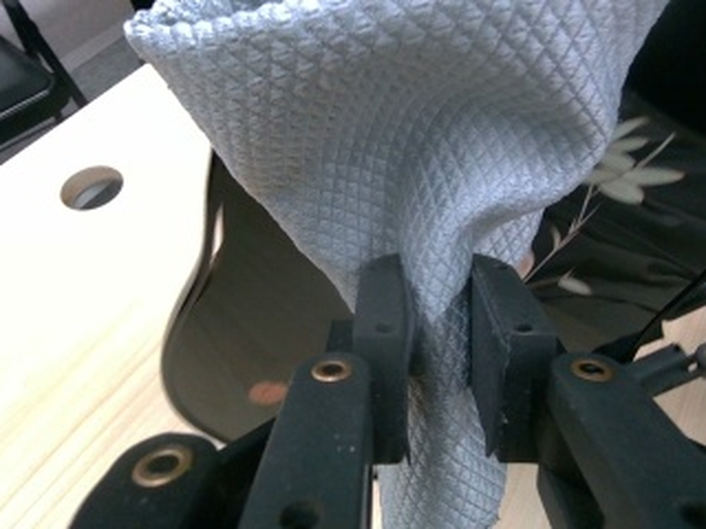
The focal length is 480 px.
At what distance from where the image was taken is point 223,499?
6.1cm

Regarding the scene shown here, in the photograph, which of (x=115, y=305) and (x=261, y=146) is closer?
(x=261, y=146)

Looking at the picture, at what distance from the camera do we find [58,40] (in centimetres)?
153.8

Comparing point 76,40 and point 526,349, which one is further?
point 76,40

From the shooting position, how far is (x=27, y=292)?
35.9 cm

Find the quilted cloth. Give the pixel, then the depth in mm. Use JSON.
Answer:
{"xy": [407, 142], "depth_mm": 89}

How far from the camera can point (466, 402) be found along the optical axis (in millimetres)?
95

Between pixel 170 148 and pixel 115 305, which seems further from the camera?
pixel 170 148

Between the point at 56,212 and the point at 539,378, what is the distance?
16.66 inches

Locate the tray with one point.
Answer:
(252, 320)

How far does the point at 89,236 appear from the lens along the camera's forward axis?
0.382 metres

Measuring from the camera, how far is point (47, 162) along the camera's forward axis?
1.403ft

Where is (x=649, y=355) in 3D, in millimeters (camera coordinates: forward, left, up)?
(195, -127, -39)

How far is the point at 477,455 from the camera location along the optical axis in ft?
0.305

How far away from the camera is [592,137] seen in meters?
0.084

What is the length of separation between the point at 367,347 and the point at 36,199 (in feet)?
1.395

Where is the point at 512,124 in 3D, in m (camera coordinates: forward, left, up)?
(0.086, -0.030, 0.026)

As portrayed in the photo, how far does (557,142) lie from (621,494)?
6.2 cm

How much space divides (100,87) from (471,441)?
1.776 meters
